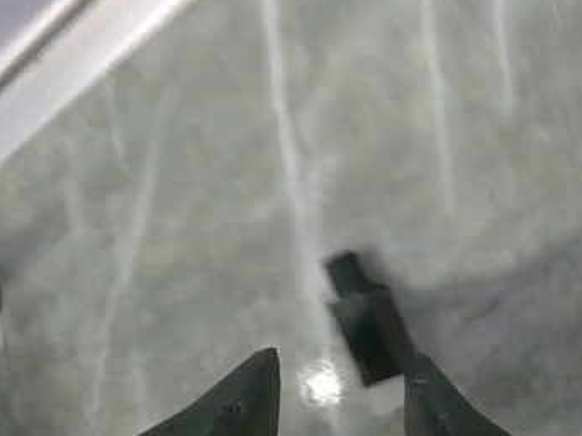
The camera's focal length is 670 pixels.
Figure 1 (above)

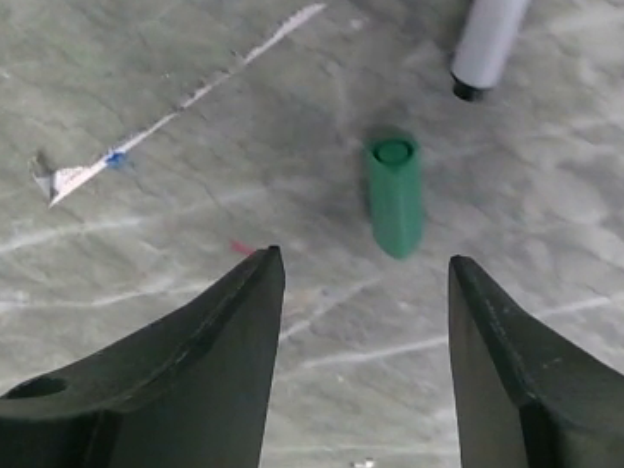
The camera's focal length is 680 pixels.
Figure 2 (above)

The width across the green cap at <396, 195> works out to 14 mm.
